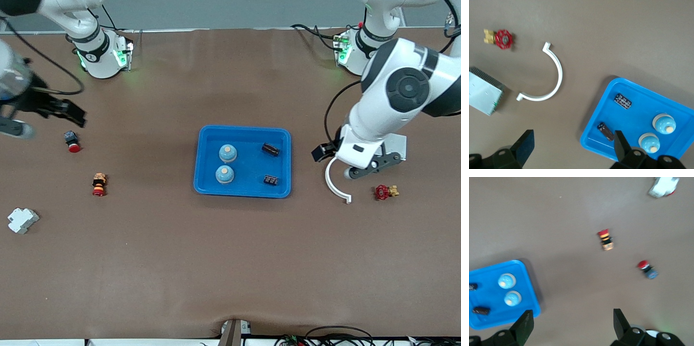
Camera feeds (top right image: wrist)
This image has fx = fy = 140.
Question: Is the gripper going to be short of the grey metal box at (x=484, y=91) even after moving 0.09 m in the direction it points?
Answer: yep

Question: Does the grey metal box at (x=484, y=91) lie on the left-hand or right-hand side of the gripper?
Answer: left

